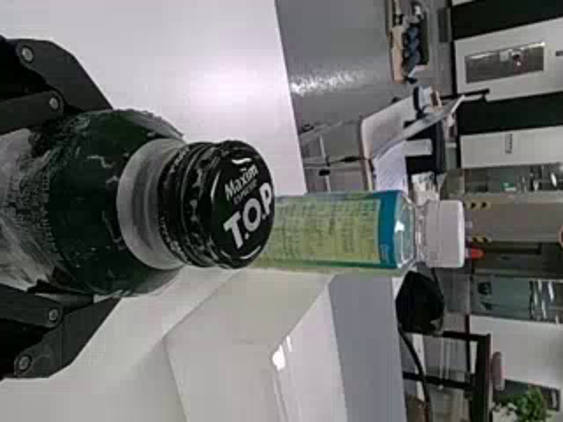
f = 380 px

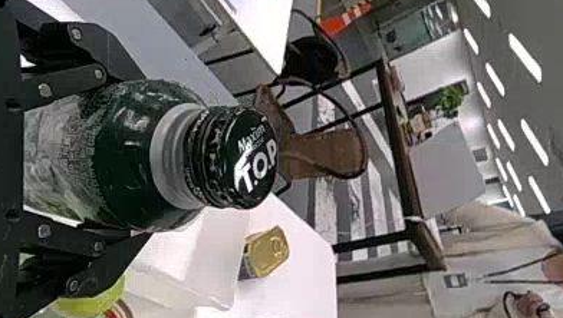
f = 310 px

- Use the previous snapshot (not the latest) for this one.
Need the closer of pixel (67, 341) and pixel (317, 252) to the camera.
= pixel (67, 341)
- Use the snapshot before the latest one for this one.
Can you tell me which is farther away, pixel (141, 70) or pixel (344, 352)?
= pixel (344, 352)
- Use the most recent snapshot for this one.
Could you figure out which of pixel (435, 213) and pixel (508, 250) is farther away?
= pixel (508, 250)
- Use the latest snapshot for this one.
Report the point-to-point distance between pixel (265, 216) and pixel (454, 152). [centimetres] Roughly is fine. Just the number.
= 94
